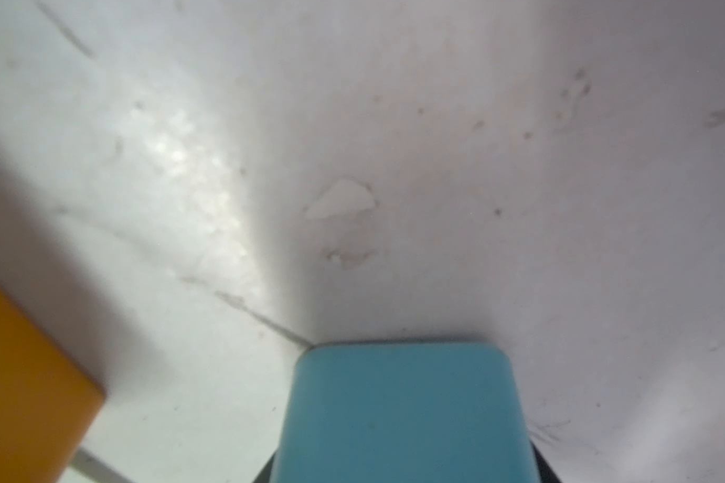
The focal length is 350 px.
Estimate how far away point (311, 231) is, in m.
0.06
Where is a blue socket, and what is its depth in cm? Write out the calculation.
Location: (403, 448)
Endpoints: (276, 452), (533, 452)
Size in pixels = 533 - 276 = 257 px
True size: about 4.7 cm
Depth = focal length * true size / size in pixels = 350 * 4.7 / 257 = 6.4 cm
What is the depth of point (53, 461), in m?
0.07
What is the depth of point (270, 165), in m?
0.05
